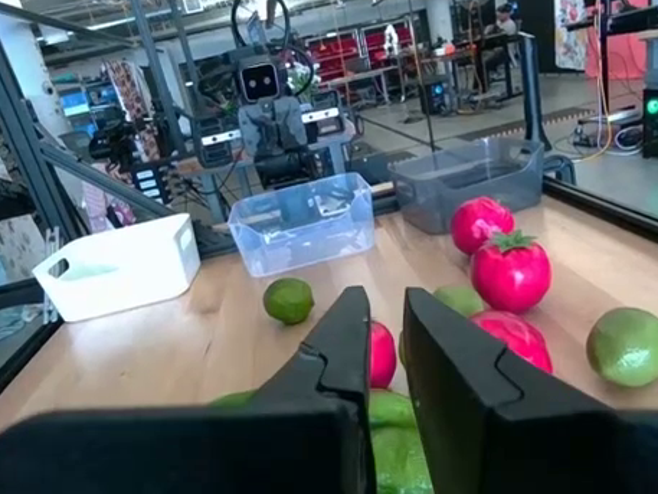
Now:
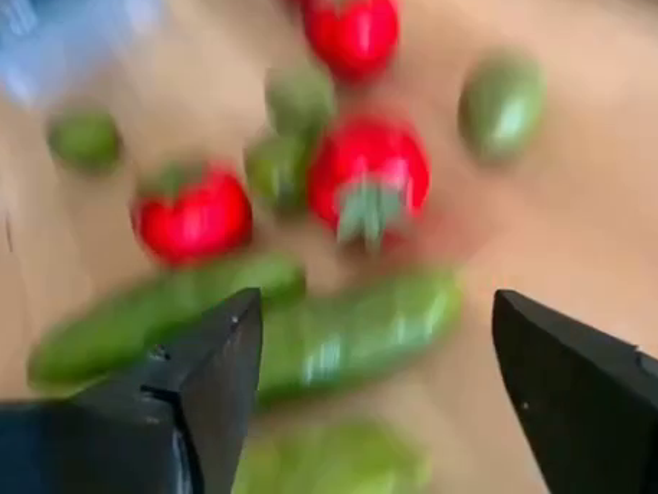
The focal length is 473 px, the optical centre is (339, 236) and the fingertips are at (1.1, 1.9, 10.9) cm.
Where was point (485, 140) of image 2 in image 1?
[606, 366]
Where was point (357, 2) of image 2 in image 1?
[517, 255]
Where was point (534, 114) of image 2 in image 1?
out of view
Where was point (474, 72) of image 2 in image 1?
[602, 315]
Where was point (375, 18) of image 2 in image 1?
[529, 267]
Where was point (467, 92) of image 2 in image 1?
[594, 330]
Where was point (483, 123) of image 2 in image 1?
[605, 353]
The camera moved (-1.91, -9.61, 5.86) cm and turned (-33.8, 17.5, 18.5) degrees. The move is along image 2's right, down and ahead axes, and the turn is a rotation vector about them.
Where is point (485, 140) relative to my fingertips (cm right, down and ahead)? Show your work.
Match in image 1: (606, 366)
Lens distortion: small
Corrected for the turn = (606, 366) rotated by (33.8, -17.5, -18.5) degrees = (428, 17)
Shift in y = 17 - 140 = -123 px
Pixels from centre = 17 - 236 = -219 px
Depth = (focal length * move down - pixels from centre * move ahead) / shift = (473 * (-9.61) - (-219) * 5.86) / (-123) = (-4545.53 - (-1283.34)) / (-123) = -3262.19 / (-123) = 26.5 cm
Right of the camera = (x - centre x) * depth / focal length = (485 - 339) * 26.5 / 473 = 8.2 cm
Down from the camera = (y - centre y) * depth / focal length = (140 - 236) * 26.5 / 473 = -5.4 cm
From the fingertips = (right, down, depth) - fingertips = (8.2, -5.4, 26.5) - (1.1, 1.9, 10.9) = (7.1, -7.3, 15.6) cm
If I closed now, would that point be between the fingertips? no
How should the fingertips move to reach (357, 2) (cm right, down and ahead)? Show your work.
Match in image 1: (517, 255)
Lens distortion: small
Corrected for the turn = (517, 255) rotated by (33.8, -17.5, -18.5) degrees = (328, -87)
Shift in y = -87 - 2 = -89 px
Pixels from centre = -87 - 236 = -323 px
Depth = (focal length * move down - pixels from centre * move ahead) / shift = (473 * (-9.61) - (-323) * 5.86) / (-89) = (-4545.53 - (-1892.78)) / (-89) = -2652.75 / (-89) = 29.8 cm
Right of the camera = (x - centre x) * depth / focal length = (357 - 339) * 29.8 / 473 = 1.1 cm
Down from the camera = (y - centre y) * depth / focal length = (2 - 236) * 29.8 / 473 = -14.7 cm
From the fingertips = (right, down, depth) - fingertips = (1.1, -14.7, 29.8) - (1.1, 1.9, 10.9) = (0.0, -16.6, 18.9) cm
If I closed now, would that point be between the fingertips? no
